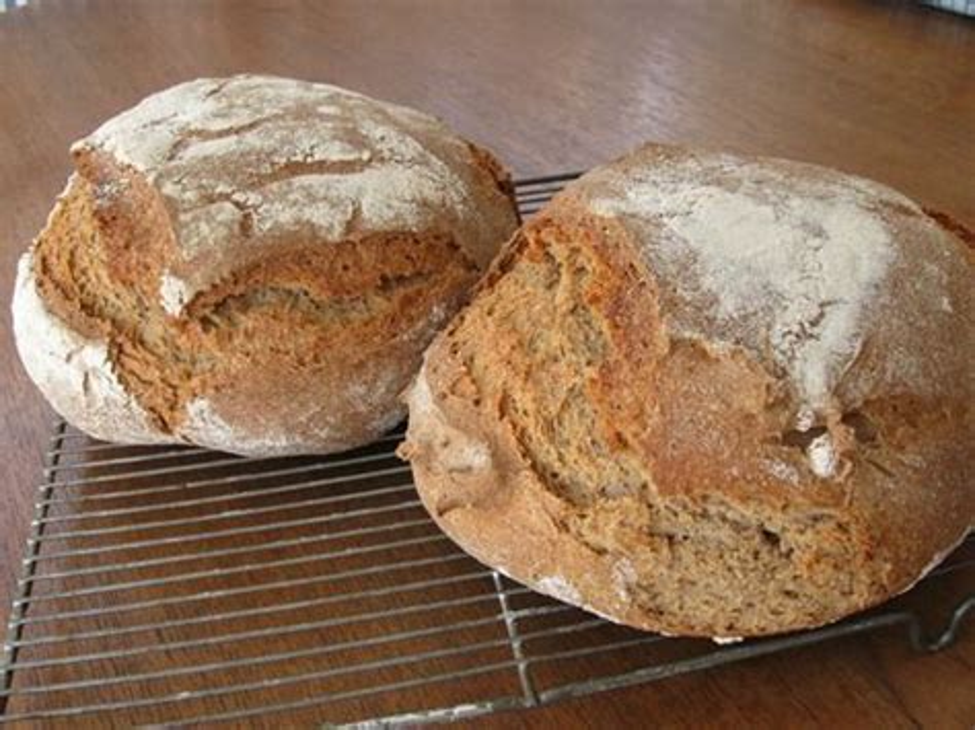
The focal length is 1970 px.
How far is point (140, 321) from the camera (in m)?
0.800
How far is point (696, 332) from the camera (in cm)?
70.7
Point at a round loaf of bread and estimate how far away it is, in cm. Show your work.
Pixel: (256, 266)
Edge pixels: (17, 340), (511, 188)
Span in the image = √((511 - 17)² + (340 - 188)²) = 517 px
Actual span ≈ 21.0 cm
Distance from the camera = focal length · actual span / span in the image = 1970 · 21.0 / 517 = 80.0 cm
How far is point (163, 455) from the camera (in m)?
0.833
